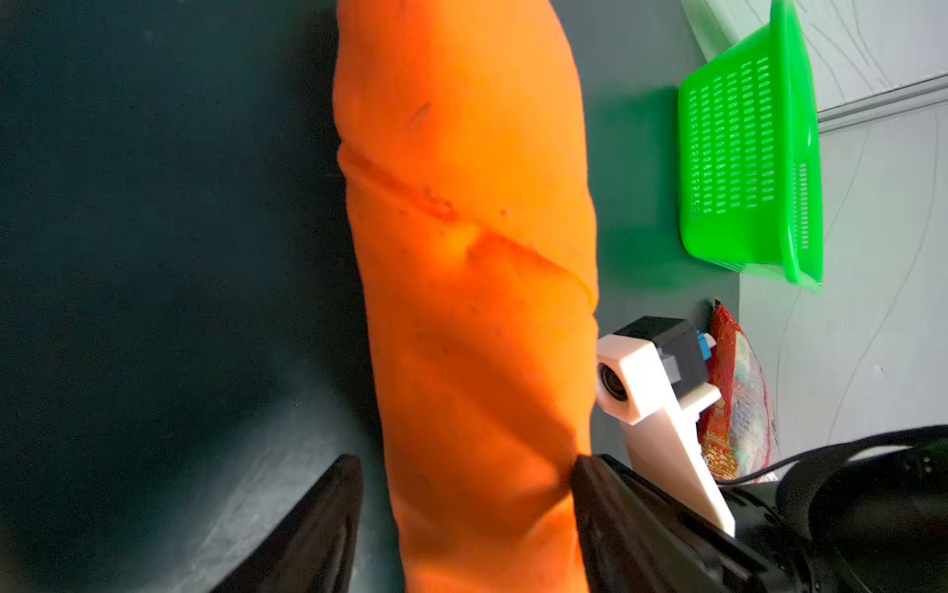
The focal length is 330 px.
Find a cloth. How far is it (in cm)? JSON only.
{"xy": [459, 102], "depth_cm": 7.5}
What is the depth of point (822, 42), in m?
0.460
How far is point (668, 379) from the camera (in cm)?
14.9
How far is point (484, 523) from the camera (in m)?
0.091
